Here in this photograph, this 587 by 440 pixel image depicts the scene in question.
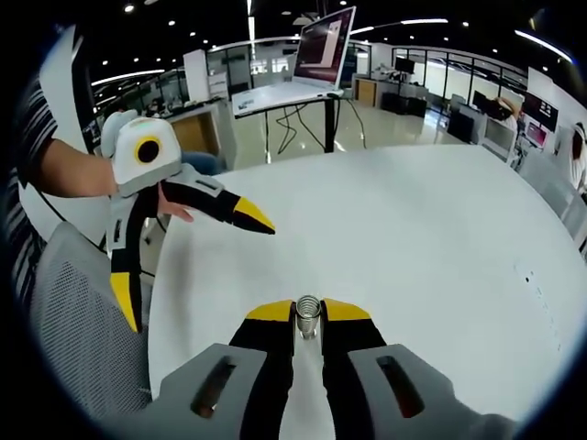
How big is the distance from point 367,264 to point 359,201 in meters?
0.127

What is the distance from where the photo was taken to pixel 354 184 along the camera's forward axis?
35.7cm

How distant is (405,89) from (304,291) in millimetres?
5250

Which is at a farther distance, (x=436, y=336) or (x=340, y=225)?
(x=340, y=225)

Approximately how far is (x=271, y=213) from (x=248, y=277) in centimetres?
11.9

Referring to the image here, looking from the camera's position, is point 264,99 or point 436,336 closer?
point 436,336

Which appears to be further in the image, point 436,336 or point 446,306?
point 446,306

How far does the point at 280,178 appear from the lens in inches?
15.23

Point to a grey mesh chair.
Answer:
(74, 321)

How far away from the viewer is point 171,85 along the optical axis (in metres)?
3.223

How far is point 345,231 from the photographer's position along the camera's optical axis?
0.272 m

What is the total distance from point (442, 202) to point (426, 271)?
0.588ft

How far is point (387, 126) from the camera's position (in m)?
2.998

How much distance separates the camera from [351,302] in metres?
0.193

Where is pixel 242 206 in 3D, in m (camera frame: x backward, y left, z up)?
(-0.184, 0.058, 0.009)

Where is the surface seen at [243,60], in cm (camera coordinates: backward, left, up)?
(-358.6, 148.7, 397.7)

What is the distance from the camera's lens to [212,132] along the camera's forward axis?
5.253ft

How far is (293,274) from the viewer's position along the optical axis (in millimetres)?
225
